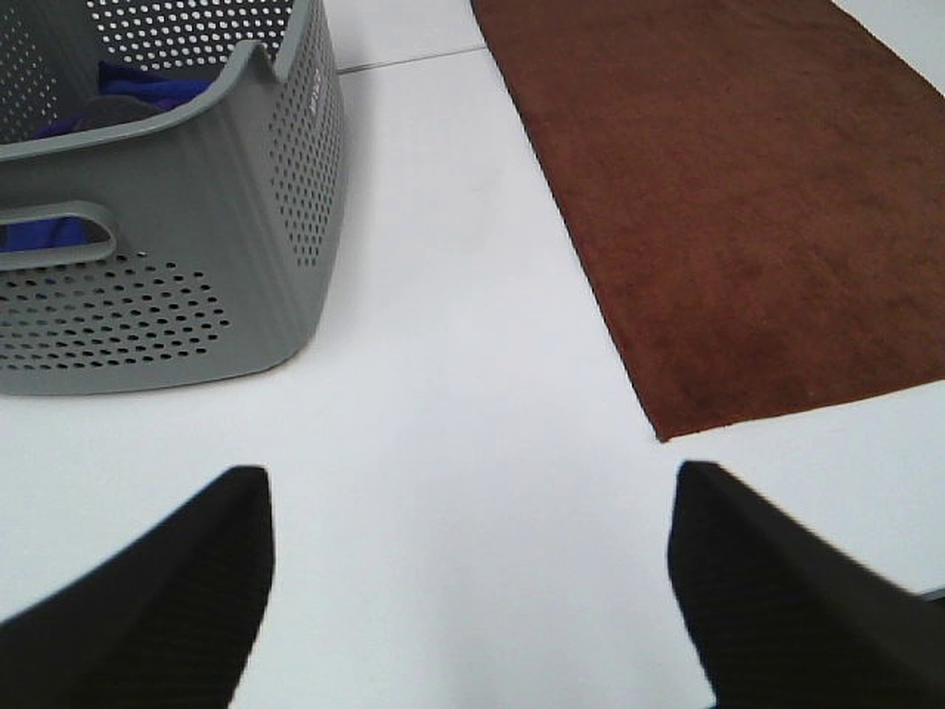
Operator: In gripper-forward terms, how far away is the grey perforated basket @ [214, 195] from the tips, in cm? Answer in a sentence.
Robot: Moving straight along its axis, the tool tip reaches the level of the grey perforated basket @ [214, 195] after 25.2 centimeters.
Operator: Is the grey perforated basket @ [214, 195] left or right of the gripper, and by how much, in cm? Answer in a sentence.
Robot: Centering the tool tip on the grey perforated basket @ [214, 195] calls for a sideways translation of 11.9 centimeters left.
